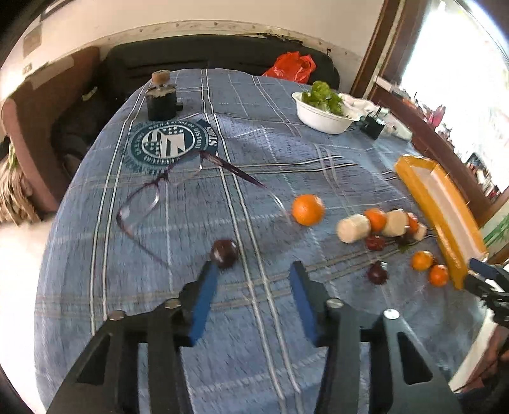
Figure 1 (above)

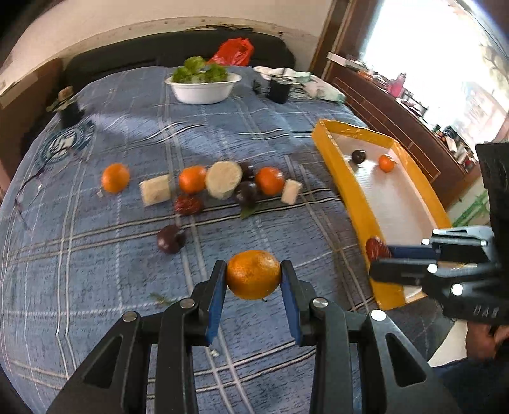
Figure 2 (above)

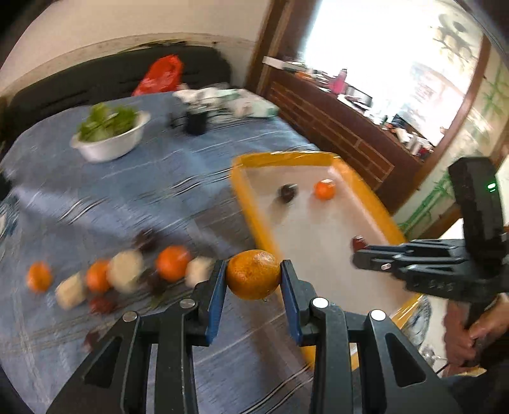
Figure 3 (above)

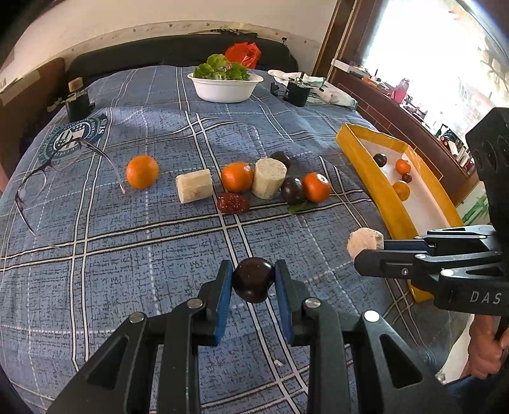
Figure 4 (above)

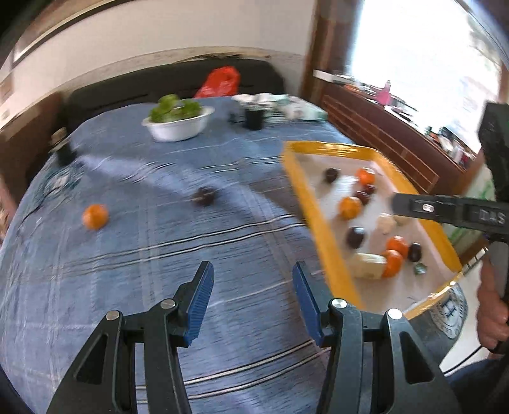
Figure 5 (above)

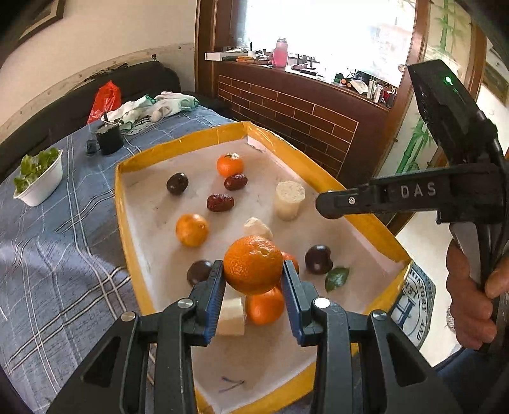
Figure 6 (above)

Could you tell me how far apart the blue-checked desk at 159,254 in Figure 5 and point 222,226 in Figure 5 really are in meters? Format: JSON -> {"answer_m": 0.088}
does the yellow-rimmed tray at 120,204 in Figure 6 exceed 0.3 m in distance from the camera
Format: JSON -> {"answer": false}
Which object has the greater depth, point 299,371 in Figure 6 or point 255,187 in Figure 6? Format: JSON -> {"answer": "point 255,187 in Figure 6"}
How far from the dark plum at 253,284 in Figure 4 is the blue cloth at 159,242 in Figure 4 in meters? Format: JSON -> {"answer_m": 0.098}
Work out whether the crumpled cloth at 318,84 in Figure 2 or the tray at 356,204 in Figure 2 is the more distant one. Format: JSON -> {"answer": "crumpled cloth"}
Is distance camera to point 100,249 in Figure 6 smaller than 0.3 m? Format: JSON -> {"answer": true}
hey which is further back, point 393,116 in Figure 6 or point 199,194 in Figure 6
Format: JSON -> {"answer": "point 393,116 in Figure 6"}
